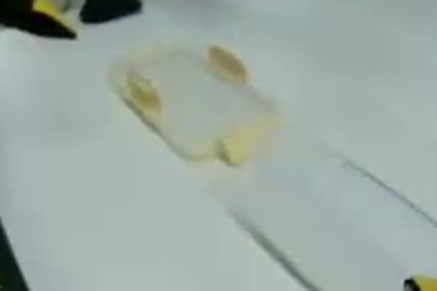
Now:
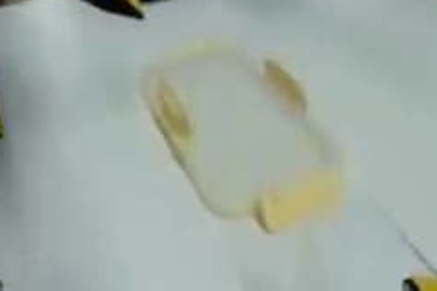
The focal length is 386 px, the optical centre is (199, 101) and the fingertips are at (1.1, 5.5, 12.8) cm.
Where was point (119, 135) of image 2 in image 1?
[99, 116]
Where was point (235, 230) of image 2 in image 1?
[204, 168]
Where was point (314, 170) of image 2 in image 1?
[262, 121]
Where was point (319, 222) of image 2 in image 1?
[272, 155]
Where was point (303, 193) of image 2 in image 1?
[255, 136]
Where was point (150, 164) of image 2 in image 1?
[124, 135]
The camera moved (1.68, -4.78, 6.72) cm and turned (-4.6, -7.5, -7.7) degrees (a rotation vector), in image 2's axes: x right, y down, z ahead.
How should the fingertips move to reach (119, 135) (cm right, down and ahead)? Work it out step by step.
Match in image 1: (99, 116)
Lens distortion: small
Corrected for the turn = (99, 116) rotated by (4.6, 7.5, 7.7) degrees = (152, 75)
Parallax in y = 75 - 135 = -60 px
Pixels from centre = 75 - 101 = -26 px
Depth = (focal length · move down - pixels from centre · move ahead) / parallax = (386 · (-4.78) - (-26) · 6.72) / (-60) = (-1845.08 - (-174.72)) / (-60) = -1670.36 / (-60) = 27.8 cm
Right of the camera = (x - centre x) · depth / focal length = (119 - 199) · 27.8 / 386 = -5.8 cm
Down from the camera = (y - centre y) · depth / focal length = (135 - 101) · 27.8 / 386 = 2.4 cm
Offset = (right, down, depth) - fingertips = (-5.8, 2.4, 27.8) - (1.1, 5.5, 12.8) = (-6.9, -3.1, 15.0) cm
If I closed now, would that point be between the fingertips? no
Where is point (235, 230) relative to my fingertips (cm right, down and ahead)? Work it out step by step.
Match in image 1: (204, 168)
Lens distortion: small
Corrected for the turn = (204, 168) rotated by (4.6, 7.5, 7.7) degrees = (247, 140)
Parallax in y = 140 - 230 = -90 px
Pixels from centre = 140 - 101 = 39 px
Depth = (focal length · move down - pixels from centre · move ahead) / parallax = (386 · (-4.78) - 39 · 6.72) / (-90) = (-1845.08 - 262.08) / (-90) = -2107.16 / (-90) = 23.4 cm
Right of the camera ≈ 2.3 cm
Down from the camera ≈ 8.1 cm
Offset = (right, down, depth) - fingertips = (2.3, 8.1, 23.4) - (1.1, 5.5, 12.8) = (1.2, 2.6, 10.6) cm
If I closed now, would that point be between the fingertips? no
